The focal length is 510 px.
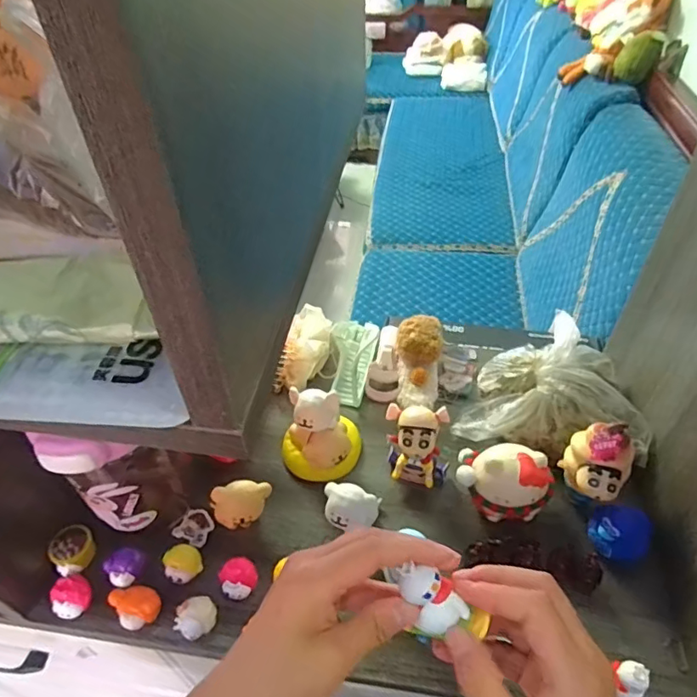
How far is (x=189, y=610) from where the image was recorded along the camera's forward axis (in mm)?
379

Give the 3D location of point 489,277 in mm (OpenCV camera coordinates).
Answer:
(469, -237, 1708)

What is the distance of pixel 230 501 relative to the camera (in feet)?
1.384

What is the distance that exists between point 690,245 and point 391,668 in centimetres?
40.0

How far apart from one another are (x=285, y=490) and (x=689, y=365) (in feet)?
1.166

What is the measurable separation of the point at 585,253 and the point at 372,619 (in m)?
1.161

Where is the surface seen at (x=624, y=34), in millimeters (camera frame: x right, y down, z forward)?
(834, -950, 1548)

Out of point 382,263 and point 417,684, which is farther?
point 382,263

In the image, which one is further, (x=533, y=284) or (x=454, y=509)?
(x=533, y=284)

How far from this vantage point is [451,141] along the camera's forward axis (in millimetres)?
2536

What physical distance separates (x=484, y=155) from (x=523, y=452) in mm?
2256

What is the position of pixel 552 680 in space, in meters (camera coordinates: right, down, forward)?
(0.096, 0.155, 0.240)

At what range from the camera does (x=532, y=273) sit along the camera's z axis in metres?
1.560

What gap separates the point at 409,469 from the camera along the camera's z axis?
46.9cm

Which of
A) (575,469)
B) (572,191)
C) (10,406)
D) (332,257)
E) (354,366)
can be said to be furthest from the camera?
(332,257)

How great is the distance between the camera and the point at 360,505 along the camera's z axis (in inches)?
16.14

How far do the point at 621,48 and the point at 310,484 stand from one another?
64.67 inches

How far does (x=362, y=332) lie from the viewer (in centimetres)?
54.9

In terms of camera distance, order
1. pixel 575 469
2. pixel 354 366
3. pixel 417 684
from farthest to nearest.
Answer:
pixel 354 366
pixel 575 469
pixel 417 684

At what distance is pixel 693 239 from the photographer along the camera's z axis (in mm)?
412

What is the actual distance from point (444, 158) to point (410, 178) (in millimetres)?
262

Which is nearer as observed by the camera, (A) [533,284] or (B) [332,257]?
(A) [533,284]

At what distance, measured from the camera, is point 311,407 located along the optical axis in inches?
18.06
